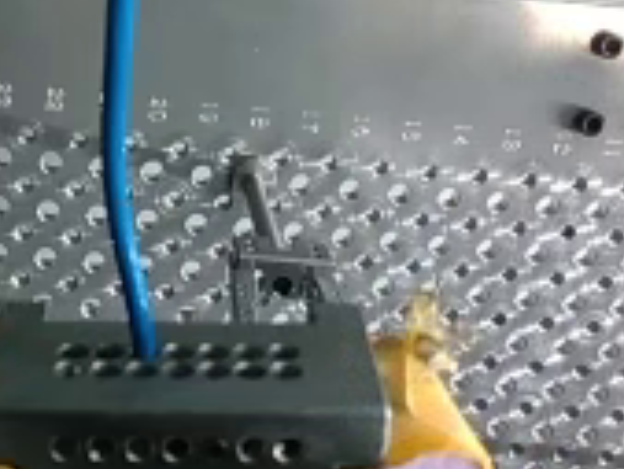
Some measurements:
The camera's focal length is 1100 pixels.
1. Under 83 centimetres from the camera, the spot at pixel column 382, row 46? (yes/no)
Yes
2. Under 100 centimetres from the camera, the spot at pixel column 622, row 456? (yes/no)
Yes
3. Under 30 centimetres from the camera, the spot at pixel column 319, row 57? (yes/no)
No
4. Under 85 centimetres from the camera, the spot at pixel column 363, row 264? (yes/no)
Yes
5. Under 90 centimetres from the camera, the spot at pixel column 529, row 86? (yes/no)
Yes
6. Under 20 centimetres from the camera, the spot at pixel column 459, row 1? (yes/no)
No
